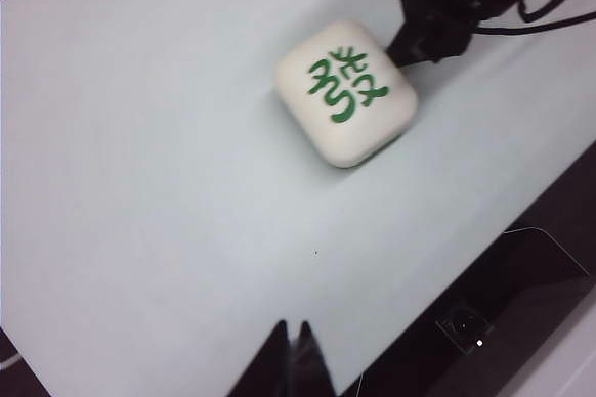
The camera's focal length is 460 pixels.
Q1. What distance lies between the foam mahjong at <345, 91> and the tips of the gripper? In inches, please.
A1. 11.5 inches.

